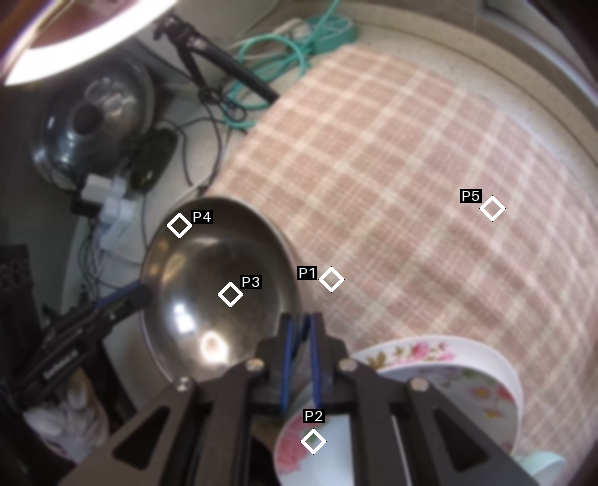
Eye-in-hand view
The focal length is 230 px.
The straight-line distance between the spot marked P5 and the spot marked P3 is 8.6 inches.
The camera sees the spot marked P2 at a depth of 4.9 inches.
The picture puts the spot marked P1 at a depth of 7.1 inches.
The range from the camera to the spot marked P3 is 6.4 inches.
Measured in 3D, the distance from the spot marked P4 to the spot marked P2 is 7.4 inches.
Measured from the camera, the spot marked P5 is 5.3 inches away.
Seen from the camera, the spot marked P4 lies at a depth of 6.3 inches.
